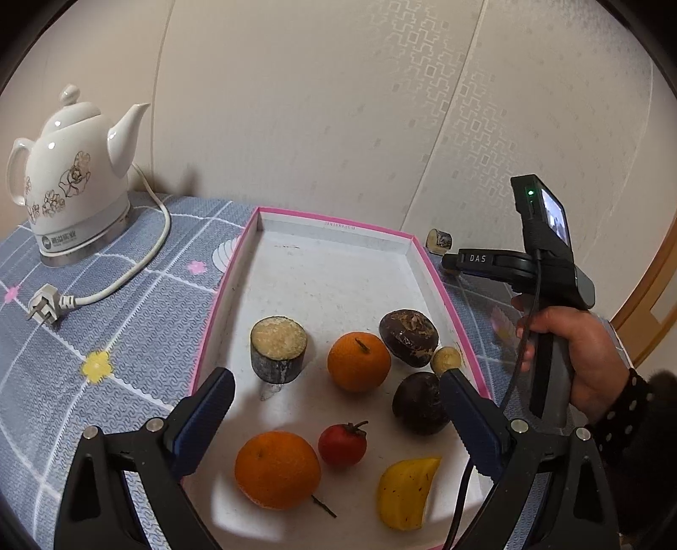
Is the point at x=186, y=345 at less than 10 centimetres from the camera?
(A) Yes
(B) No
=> B
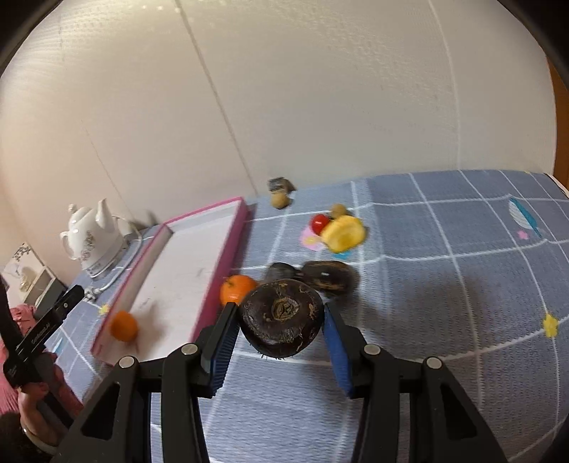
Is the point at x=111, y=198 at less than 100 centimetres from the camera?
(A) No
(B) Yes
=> B
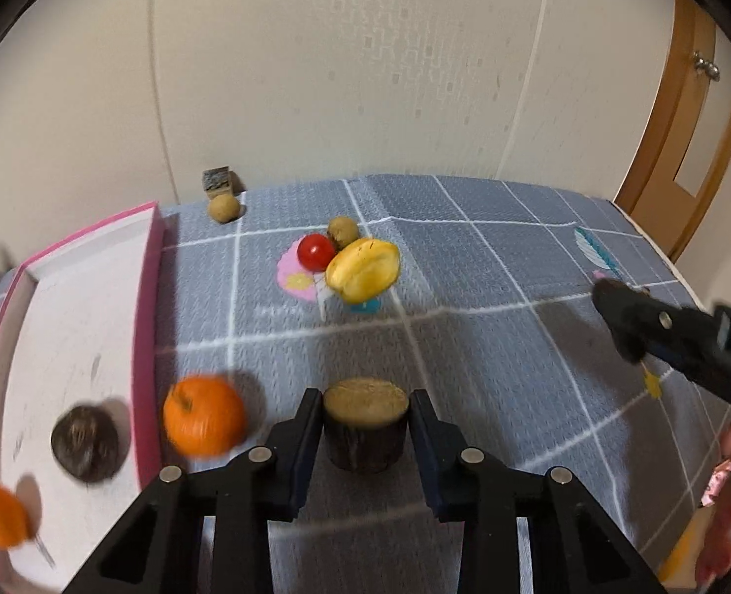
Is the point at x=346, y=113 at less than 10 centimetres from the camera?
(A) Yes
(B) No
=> B
